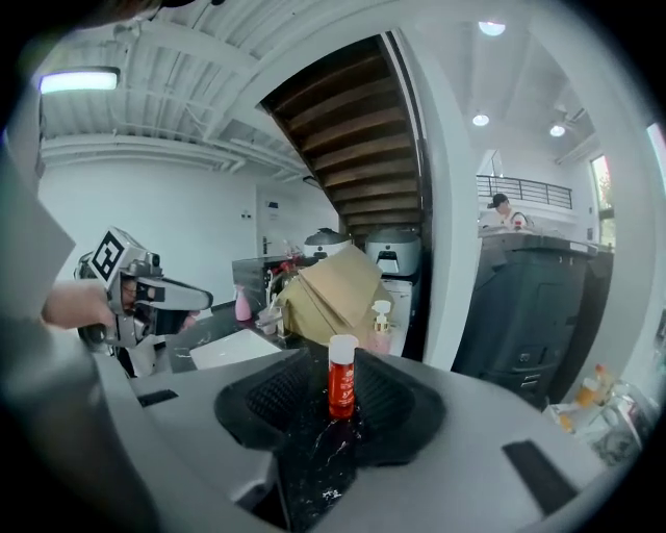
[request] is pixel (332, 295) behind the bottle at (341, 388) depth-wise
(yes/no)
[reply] yes
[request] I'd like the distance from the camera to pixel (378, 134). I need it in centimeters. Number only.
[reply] 130.7
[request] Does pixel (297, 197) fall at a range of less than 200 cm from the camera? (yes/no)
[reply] no
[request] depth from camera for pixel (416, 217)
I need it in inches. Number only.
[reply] 84.3
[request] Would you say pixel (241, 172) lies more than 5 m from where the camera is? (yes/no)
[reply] no
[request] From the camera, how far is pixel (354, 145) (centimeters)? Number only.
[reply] 150.9
